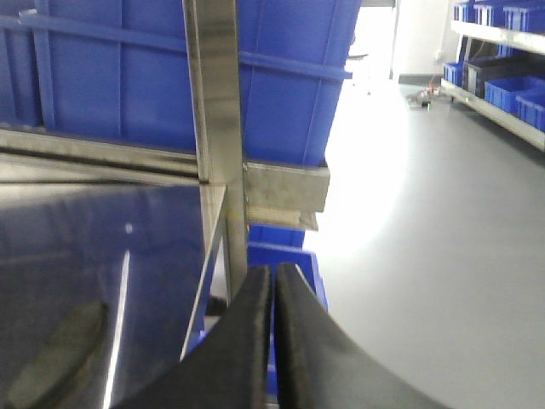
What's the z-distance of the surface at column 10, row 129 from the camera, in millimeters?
627
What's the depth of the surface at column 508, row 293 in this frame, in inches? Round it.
76
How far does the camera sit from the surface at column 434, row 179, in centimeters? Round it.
299
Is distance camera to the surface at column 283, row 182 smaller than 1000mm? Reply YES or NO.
YES.
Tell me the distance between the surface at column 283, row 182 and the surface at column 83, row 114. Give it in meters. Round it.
0.33
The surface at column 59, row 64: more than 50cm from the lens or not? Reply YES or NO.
YES.
